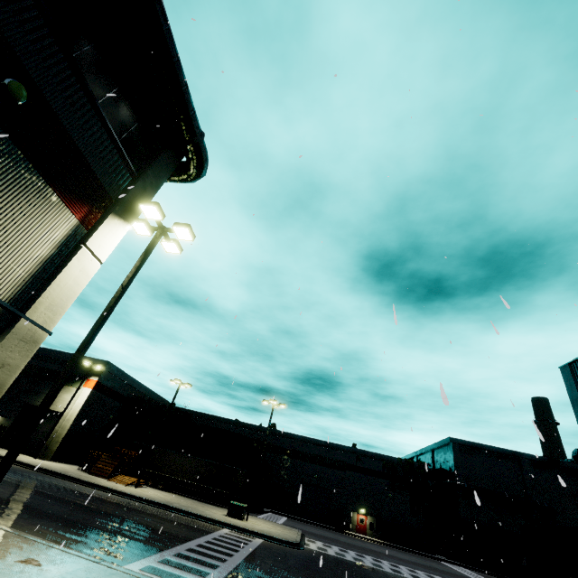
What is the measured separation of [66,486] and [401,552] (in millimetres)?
38501

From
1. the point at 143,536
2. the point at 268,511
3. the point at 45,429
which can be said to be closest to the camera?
the point at 143,536

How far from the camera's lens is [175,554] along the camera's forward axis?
39.4 ft

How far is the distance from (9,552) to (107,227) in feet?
30.1

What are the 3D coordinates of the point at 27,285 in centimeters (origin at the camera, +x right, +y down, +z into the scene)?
(-671, -8, 741)

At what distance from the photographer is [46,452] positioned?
3014 cm

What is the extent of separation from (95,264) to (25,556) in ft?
26.1

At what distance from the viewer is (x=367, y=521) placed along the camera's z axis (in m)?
42.5

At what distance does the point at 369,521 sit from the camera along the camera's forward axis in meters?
42.5

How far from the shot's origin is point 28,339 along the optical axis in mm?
7418

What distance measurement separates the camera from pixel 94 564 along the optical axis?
320 inches

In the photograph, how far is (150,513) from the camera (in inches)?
741

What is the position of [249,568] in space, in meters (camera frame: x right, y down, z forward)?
(-1.73, 12.32, 12.73)

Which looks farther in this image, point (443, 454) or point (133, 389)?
point (443, 454)

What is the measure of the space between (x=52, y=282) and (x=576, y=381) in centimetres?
3073

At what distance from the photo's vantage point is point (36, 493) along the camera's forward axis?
52.4 feet

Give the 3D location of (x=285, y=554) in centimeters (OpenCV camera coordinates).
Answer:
(-19, 1608, 1753)

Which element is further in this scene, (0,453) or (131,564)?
(0,453)

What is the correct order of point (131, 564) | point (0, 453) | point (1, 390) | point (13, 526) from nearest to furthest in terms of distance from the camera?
point (1, 390) → point (131, 564) → point (13, 526) → point (0, 453)

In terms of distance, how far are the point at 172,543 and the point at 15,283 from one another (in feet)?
44.5

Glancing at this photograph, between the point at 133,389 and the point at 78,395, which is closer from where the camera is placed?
the point at 78,395

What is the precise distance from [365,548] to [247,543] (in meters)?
20.0

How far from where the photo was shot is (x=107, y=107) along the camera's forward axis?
9125 mm
